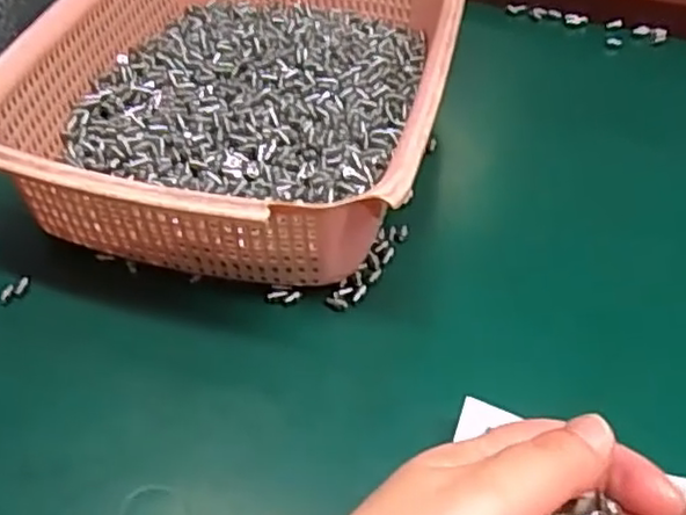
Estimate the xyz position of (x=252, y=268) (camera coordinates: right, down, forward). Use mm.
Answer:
(-42, 5, 349)

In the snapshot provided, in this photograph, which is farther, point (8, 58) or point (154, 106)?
point (154, 106)

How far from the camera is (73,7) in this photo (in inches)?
16.53

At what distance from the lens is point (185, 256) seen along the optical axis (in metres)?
0.351

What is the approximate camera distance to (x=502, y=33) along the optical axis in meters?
0.563

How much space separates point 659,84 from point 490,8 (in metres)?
0.134

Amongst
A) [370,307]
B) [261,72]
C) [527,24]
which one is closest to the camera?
[370,307]

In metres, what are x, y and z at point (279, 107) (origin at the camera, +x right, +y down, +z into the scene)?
(-0.036, -0.084, 0.427)

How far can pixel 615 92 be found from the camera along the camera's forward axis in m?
0.537

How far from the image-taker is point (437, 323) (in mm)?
373

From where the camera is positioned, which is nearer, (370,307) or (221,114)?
(370,307)

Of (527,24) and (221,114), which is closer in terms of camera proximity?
(221,114)

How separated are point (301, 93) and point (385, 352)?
0.552 ft

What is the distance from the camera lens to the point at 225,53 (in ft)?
1.525

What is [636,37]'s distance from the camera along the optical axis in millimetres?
553

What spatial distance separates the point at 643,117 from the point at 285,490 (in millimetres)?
364

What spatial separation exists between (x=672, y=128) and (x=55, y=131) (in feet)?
1.300

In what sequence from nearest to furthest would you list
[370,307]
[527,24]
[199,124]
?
[370,307] → [199,124] → [527,24]

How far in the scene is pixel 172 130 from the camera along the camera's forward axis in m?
0.404

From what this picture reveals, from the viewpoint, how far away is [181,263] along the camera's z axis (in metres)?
0.358

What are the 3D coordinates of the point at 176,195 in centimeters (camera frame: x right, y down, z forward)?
(-6.7, -2.5, 30.5)

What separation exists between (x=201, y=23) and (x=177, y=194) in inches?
9.78

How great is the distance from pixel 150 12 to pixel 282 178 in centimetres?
19.1
